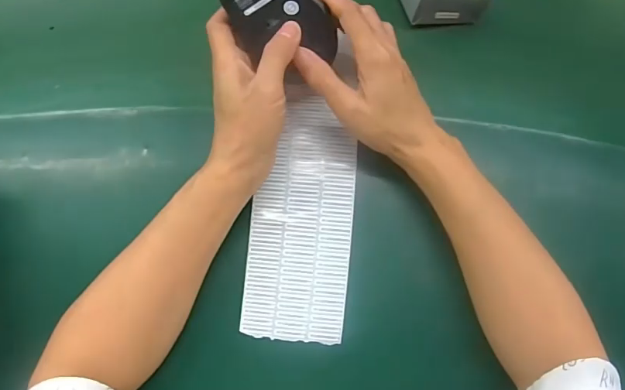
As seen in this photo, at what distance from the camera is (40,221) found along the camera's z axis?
0.376 metres

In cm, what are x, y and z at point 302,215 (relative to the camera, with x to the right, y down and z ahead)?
(-0.8, 1.7, 38.0)

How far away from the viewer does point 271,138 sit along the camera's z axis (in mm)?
324

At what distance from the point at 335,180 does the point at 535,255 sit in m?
0.167

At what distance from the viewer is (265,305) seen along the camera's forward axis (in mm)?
366

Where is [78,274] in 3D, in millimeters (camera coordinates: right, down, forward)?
(-199, 66, 369)

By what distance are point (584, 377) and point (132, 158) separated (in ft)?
1.295

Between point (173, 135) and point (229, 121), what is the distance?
0.313 feet

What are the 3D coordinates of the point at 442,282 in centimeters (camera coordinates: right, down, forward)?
(10.8, 6.9, 37.6)

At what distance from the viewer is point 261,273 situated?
37.2 centimetres

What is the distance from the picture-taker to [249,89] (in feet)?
1.028

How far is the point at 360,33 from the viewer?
0.328m

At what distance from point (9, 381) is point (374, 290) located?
0.342 m

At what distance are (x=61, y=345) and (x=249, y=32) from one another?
0.872ft

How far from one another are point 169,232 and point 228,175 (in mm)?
57

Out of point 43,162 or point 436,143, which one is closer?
point 436,143

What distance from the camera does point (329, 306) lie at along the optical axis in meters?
0.368

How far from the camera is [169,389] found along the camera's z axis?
0.349 meters

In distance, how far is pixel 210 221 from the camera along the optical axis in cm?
33.0
